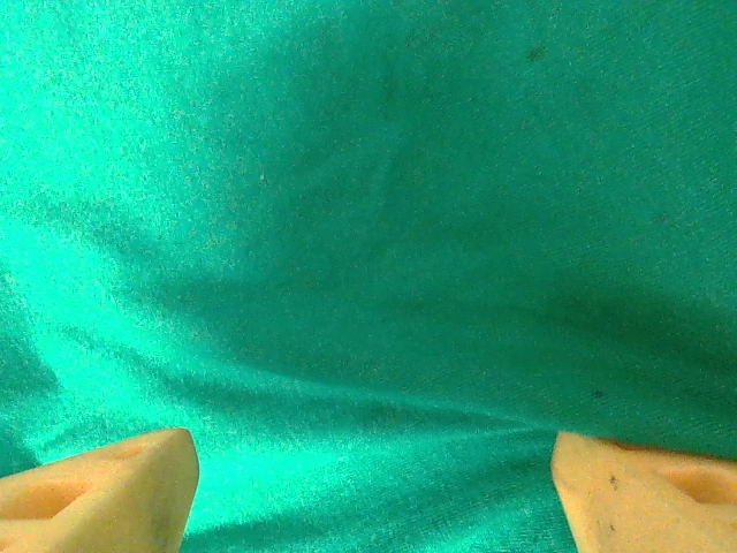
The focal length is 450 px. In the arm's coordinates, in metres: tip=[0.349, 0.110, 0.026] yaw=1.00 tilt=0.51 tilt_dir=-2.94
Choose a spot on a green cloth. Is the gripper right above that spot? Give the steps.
Green cloth: at (380, 230)
Where the gripper would land: (392, 429)
Error right in the picture ≈ -0.002 m
Error up in the picture ≈ 0.045 m
Picture right, in the arm's axes = (cos(yaw), sin(yaw)) = (cos(1.00), sin(1.00)) = (0.540, 0.841)
Picture up, in the arm's axes = (-sin(yaw), cos(yaw)) = (-0.841, 0.540)
Move = error right × picture right + error up × picture up = -0.002 × (0.540, 0.841) + 0.045 × (-0.841, 0.540) = (-0.039, 0.023) m
Goal = tip + move = (0.349, 0.110) + (-0.039, 0.023) = (0.310, 0.133) m
Length of the move = √((-0.039)² + 0.023²) = 0.045 m
Lined up (within 0.02 m)? 0.045 ≥ 0.02, so no
